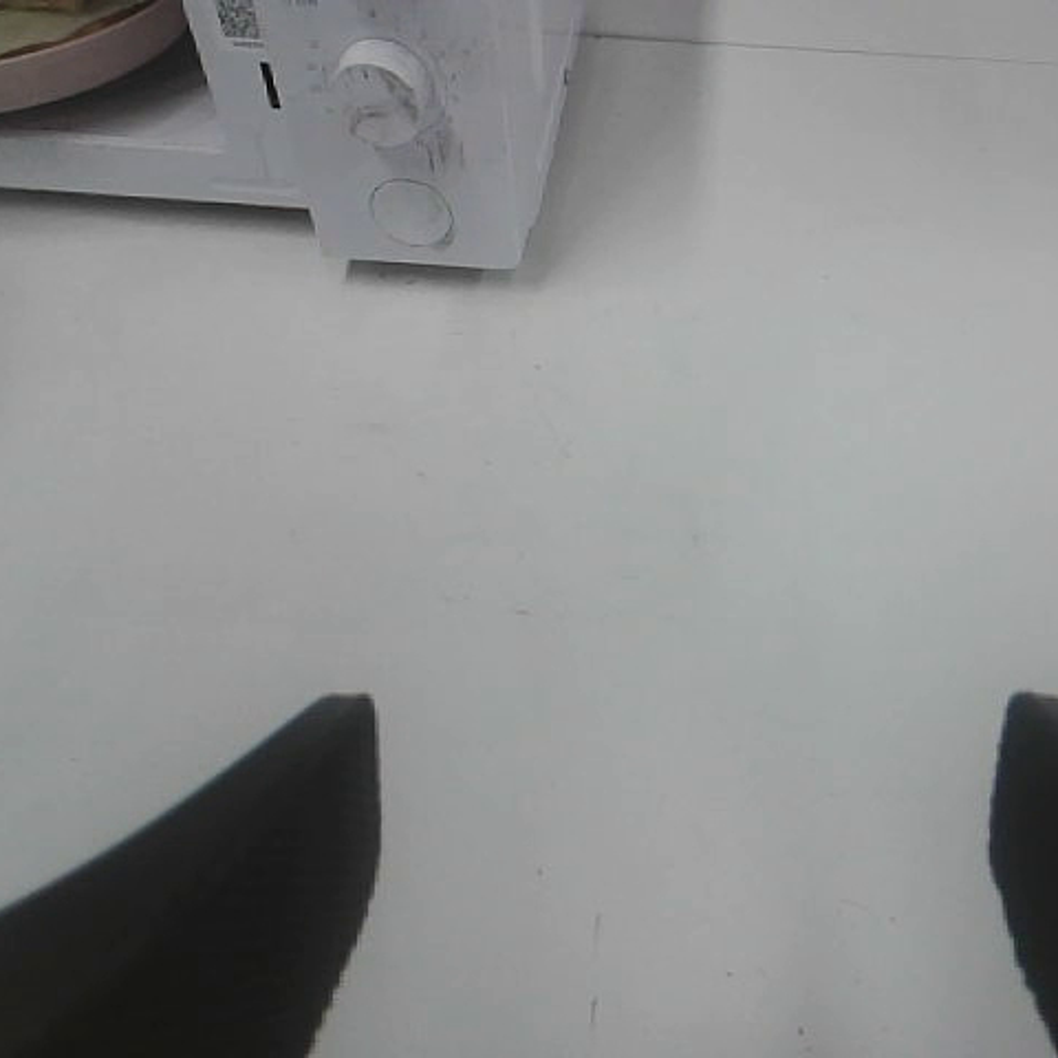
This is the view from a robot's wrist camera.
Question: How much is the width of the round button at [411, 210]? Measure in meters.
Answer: 0.036 m

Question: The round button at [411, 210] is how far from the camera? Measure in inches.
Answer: 19.4 in

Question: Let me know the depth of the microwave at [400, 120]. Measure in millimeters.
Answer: 440 mm

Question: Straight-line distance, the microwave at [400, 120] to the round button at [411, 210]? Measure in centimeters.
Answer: 5.9 cm

